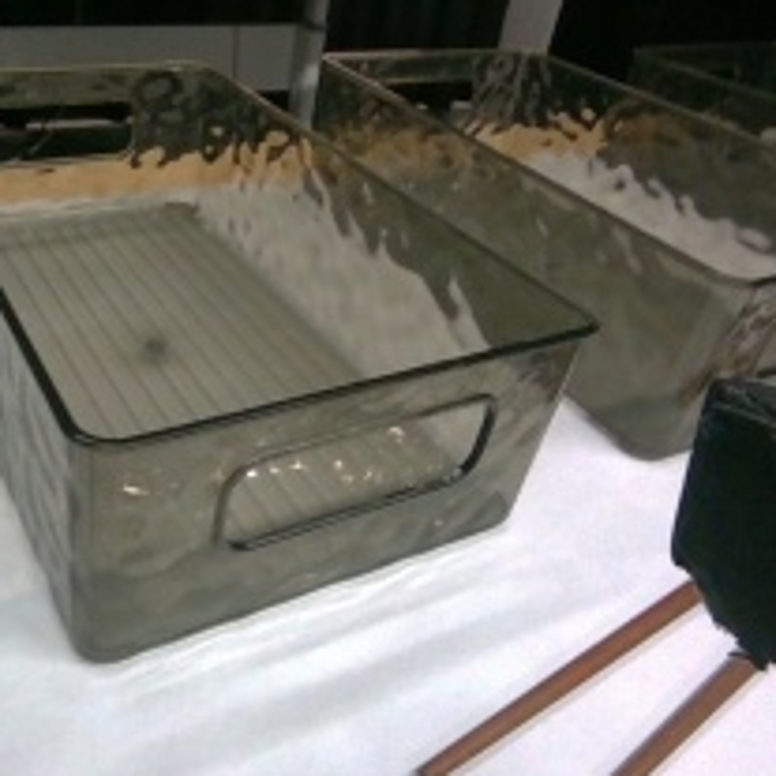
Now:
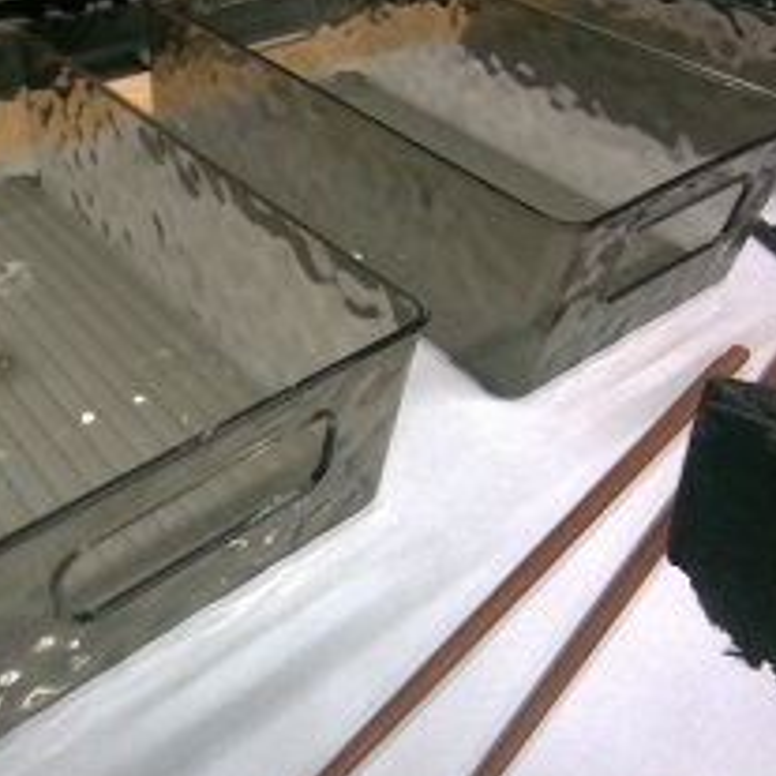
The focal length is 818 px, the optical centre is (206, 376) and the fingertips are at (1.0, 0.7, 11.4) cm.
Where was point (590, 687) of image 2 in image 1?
[725, 731]
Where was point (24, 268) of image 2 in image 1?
[179, 275]
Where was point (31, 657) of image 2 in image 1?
[177, 574]
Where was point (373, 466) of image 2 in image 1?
[508, 487]
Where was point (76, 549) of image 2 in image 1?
[248, 461]
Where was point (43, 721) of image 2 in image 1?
[167, 653]
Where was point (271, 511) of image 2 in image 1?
[422, 490]
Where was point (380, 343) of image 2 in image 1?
[548, 339]
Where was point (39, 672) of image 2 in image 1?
[177, 596]
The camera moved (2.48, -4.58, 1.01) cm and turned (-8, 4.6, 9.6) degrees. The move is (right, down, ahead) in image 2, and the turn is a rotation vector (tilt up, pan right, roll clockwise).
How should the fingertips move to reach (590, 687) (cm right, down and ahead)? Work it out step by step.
In image 1: (725, 731)
Lens distortion: small
Without the rotation = (725, 731) rotated by (8, -4.6, -9.6) degrees = (656, 513)
Shift in y = 513 − 687 = -174 px
Pixels from centre = 513 − 376 = 137 px
Depth = (focal length × move down − pixels from centre × move ahead) ÷ shift = (818 × (-4.58) − 137 × 1.01) ÷ (-174) = (-3746.44 − 138.37) ÷ (-174) = -3884.81 ÷ (-174) = 22.3 cm
Right of the camera = (x − centre x) × depth ÷ focal length = (590 − 206) × 22.3 ÷ 818 = 10.5 cm
Down from the camera = (y − centre y) × depth ÷ focal length = (687 − 376) × 22.3 ÷ 818 = 8.5 cm
Offset = (right, down, depth) − fingertips = (10.5, 8.5, 22.3) − (1.0, 0.7, 11.4) = (9.5, 7.8, 10.9) cm
If I closed now, would that point be between the fingertips? no
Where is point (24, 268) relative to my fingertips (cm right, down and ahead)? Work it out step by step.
In image 1: (179, 275)
Lens distortion: small
Without the rotation = (179, 275) rotated by (8, -4.6, -9.6) degrees = (85, 167)
Shift in y = 167 − 268 = -101 px
Pixels from centre = 167 − 376 = -209 px
Depth = (focal length × move down − pixels from centre × move ahead) ÷ shift = (818 × (-4.58) − (-209) × 1.01) ÷ (-101) = (-3746.44 − (-211.09)) ÷ (-101) = -3535.35 ÷ (-101) = 35.0 cm
Right of the camera = (x − centre x) × depth ÷ focal length = (24 − 206) × 35.0 ÷ 818 = -7.8 cm
Down from the camera = (y − centre y) × depth ÷ focal length = (268 − 376) × 35.0 ÷ 818 = -4.6 cm
Offset = (right, down, depth) − fingertips = (-7.8, -4.6, 35.0) − (1.0, 0.7, 11.4) = (-8.8, -5.3, 23.6) cm
If I closed now, would that point be between the fingertips? no
